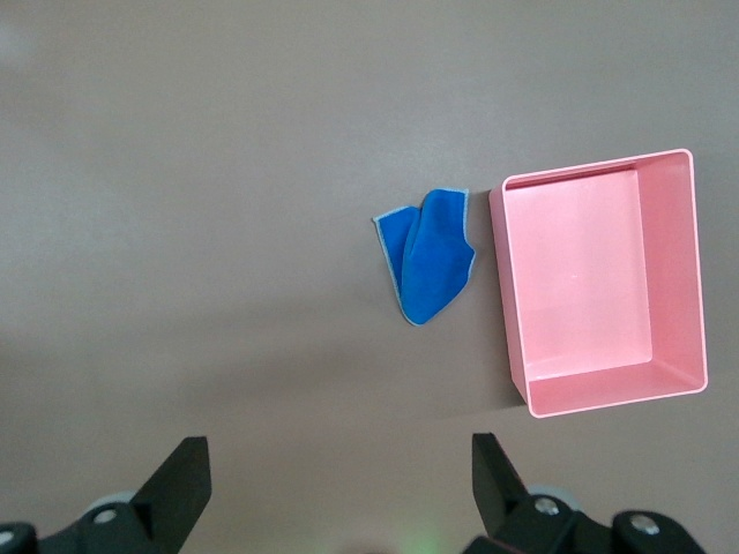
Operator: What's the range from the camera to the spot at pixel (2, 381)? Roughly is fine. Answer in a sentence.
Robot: The spot at pixel (2, 381) has a depth from the camera of 69 cm.
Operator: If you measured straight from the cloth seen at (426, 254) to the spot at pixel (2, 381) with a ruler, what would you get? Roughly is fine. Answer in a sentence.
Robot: As the crow flies, the cloth seen at (426, 254) to the spot at pixel (2, 381) is 68 cm.
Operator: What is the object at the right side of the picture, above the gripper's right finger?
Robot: It is a pink rectangular bin.
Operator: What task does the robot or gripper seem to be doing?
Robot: It seems to be getting ready to pick up a cloth, perhaps to put it in a bin.
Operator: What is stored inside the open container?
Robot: Nothing, it's empty.
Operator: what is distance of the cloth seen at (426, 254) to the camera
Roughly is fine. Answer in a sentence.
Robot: The cloth seen at (426, 254) has a depth from the camera of 62 cm.
